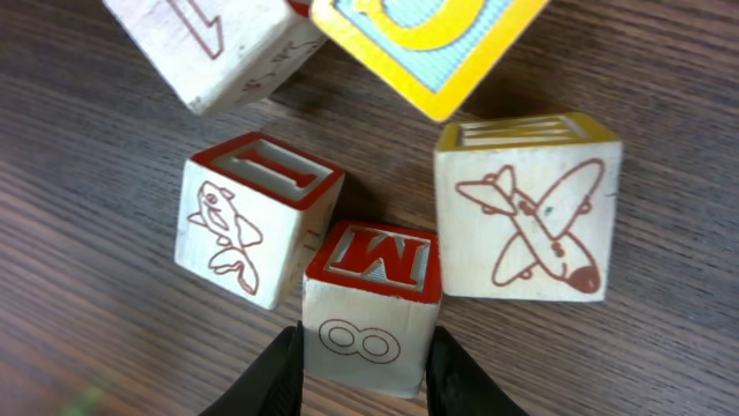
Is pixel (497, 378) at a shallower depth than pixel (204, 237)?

No.

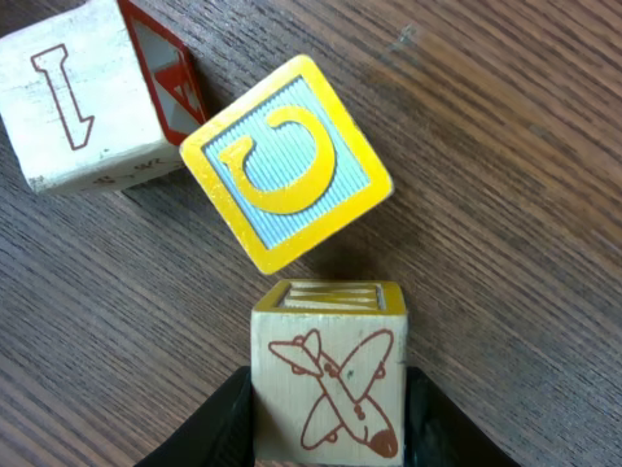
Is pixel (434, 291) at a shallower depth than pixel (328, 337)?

No.

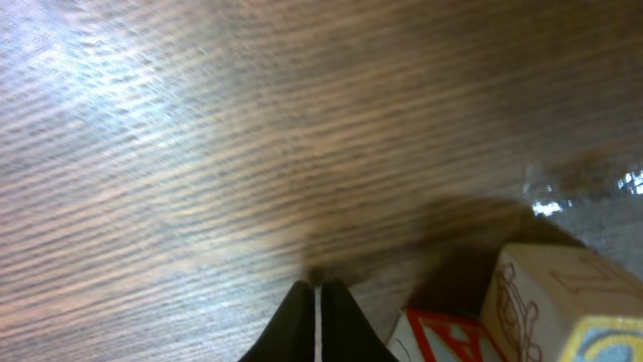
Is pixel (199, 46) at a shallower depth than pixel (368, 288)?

Yes.

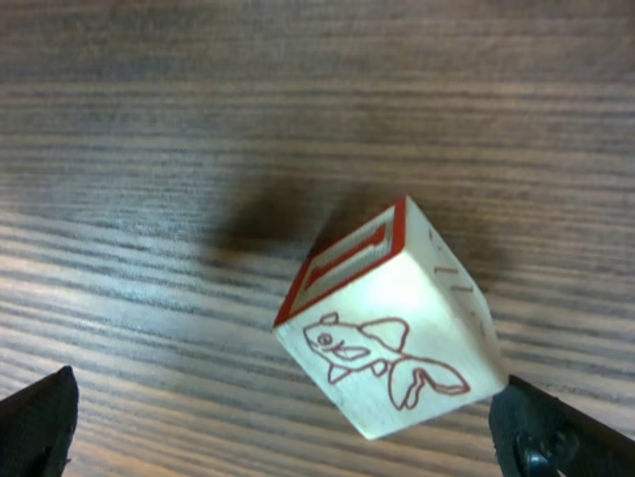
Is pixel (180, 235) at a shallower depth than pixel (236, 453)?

Yes.

